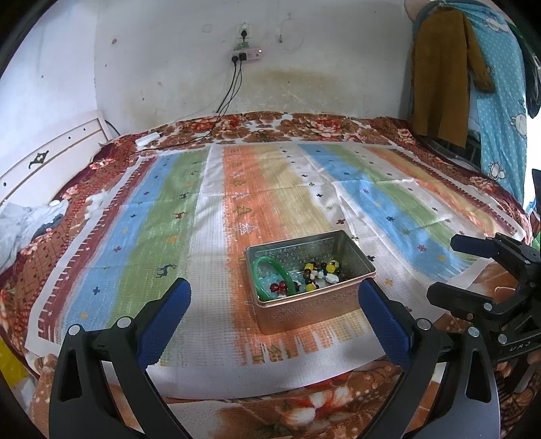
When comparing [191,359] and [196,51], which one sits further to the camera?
[196,51]

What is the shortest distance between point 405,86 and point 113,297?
182.8 cm

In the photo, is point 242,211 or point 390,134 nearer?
point 242,211

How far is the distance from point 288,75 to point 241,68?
0.273 m

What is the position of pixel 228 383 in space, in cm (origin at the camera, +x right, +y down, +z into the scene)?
(-4.9, 17.1, 16.9)

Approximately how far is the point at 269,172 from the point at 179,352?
528 millimetres

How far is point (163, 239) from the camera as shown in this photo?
0.357 metres

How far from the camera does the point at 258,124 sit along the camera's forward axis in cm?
103.1

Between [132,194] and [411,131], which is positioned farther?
[411,131]

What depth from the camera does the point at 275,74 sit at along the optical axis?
3.154ft

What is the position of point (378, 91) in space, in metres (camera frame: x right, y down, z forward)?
(0.709, -0.893, 1.069)

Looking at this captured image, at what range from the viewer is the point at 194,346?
20.0cm

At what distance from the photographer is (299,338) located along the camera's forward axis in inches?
8.57

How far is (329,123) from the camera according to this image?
1042mm

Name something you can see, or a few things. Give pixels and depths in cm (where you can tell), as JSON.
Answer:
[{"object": "flowery blanket", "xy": [304, 409]}, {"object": "brown coat", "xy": [440, 74]}, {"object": "power strip", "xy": [250, 53], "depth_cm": 84.0}, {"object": "striped cloth", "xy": [169, 216], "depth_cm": 41.7}, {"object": "metal tin", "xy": [309, 309], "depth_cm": 21.1}, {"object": "green bangle", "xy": [272, 277]}]

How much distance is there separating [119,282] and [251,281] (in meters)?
0.237

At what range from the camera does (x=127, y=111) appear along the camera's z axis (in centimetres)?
90.3

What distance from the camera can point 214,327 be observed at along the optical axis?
0.226 meters
